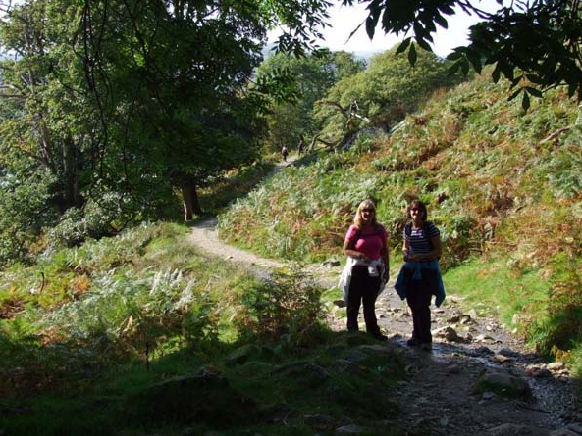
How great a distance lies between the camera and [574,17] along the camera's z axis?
146 inches

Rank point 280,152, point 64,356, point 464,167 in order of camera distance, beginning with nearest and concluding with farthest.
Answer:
point 64,356 < point 464,167 < point 280,152

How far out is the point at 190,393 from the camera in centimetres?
405

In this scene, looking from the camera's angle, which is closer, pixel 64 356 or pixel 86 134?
pixel 64 356

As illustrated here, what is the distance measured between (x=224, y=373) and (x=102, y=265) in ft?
38.1

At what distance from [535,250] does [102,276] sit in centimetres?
964

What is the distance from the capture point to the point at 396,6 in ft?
8.57

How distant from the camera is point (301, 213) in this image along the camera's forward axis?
53.0 feet

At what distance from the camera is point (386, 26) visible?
2.66 meters

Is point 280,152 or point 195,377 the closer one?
point 195,377

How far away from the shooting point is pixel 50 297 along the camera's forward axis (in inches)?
485

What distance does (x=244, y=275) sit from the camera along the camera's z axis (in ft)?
35.2

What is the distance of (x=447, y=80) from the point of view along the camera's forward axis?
32.8 meters

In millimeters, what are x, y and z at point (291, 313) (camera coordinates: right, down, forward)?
(15, 1318, 7455)

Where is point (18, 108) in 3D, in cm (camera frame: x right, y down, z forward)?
(-1394, -563, 2691)

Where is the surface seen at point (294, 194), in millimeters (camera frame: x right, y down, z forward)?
(132, -789, 17499)

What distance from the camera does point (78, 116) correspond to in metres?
13.7

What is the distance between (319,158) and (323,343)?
1405 centimetres

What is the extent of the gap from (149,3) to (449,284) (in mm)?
7327

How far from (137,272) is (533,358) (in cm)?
917

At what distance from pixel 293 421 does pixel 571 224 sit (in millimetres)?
6507

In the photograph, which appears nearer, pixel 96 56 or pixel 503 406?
pixel 96 56

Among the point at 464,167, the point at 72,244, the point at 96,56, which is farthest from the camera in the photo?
the point at 72,244
